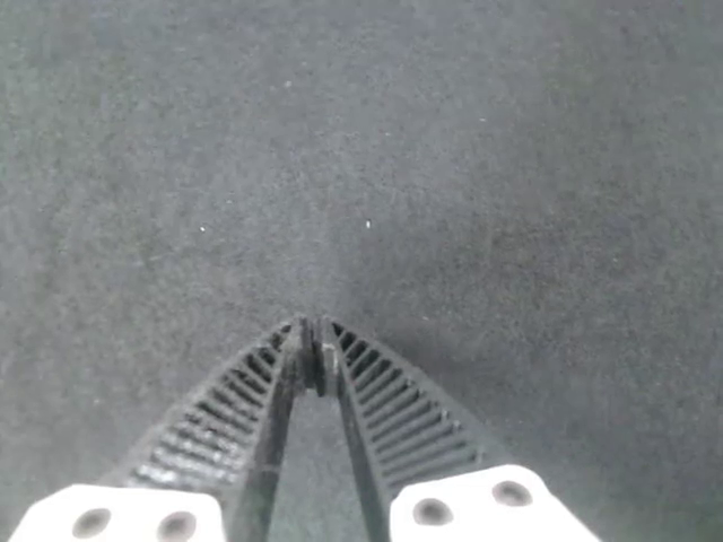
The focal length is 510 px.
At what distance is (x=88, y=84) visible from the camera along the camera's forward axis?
0.157 metres

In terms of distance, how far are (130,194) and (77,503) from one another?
102 millimetres

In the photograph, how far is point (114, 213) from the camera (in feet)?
0.505

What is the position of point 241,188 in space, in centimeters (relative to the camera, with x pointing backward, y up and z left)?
(-15.3, 2.2, 3.4)

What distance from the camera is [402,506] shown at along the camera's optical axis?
75 mm

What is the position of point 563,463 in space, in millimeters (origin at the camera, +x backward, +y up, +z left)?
(-142, -55, -57)

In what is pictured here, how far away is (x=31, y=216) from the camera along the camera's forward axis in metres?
0.155

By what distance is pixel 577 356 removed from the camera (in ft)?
0.475

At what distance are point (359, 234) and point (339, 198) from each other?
0.012 meters

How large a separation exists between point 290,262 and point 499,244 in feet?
0.199

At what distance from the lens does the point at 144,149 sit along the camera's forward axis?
155mm

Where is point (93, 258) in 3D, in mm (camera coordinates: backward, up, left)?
(-153, 2, 78)

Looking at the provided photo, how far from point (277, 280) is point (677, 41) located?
137 mm

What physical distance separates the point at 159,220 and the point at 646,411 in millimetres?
149

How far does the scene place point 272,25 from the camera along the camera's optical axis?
6.15 inches

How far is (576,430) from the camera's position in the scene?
0.469 ft

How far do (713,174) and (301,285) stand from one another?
122mm

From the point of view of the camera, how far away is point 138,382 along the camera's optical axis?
0.150 meters
